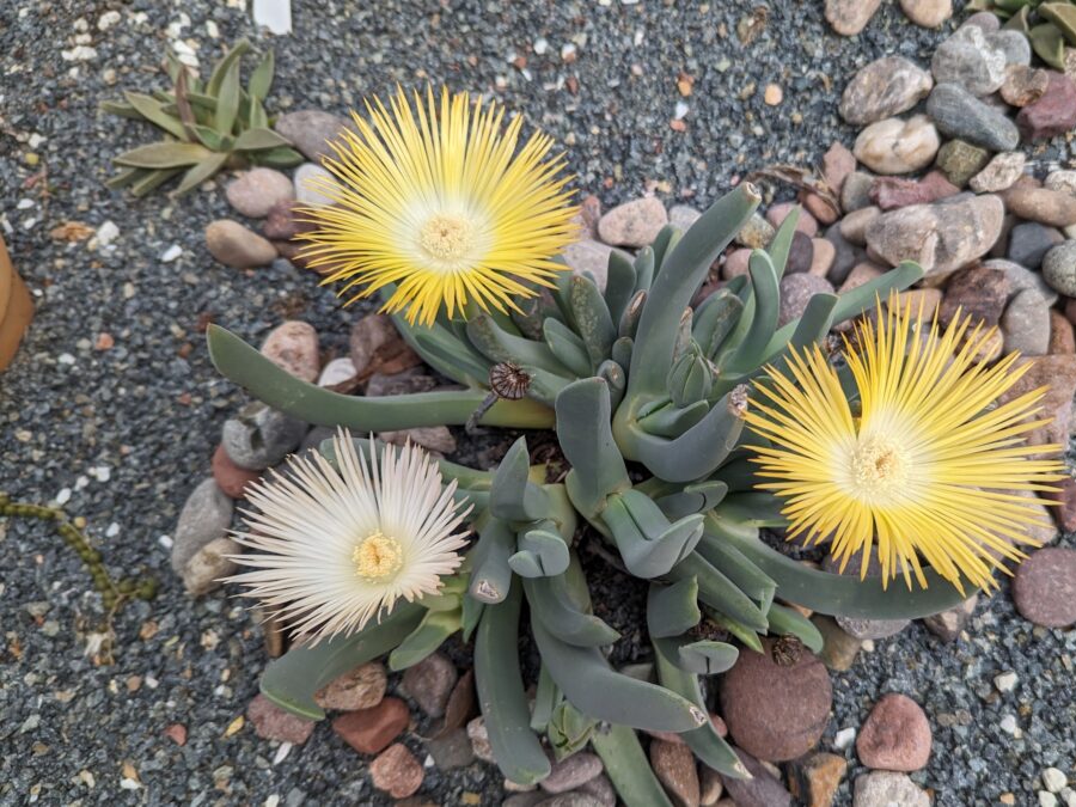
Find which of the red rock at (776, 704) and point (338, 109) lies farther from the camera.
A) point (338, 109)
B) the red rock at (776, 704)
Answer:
A) point (338, 109)
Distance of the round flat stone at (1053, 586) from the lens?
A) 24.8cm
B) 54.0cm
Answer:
A) 24.8cm
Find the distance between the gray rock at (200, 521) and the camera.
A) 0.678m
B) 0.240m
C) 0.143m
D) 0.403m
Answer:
B) 0.240m
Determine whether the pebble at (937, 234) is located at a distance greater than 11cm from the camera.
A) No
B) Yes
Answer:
B) Yes
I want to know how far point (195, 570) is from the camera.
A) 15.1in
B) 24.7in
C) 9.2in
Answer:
C) 9.2in
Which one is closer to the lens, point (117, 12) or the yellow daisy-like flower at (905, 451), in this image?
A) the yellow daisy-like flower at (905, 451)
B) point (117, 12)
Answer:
A) the yellow daisy-like flower at (905, 451)
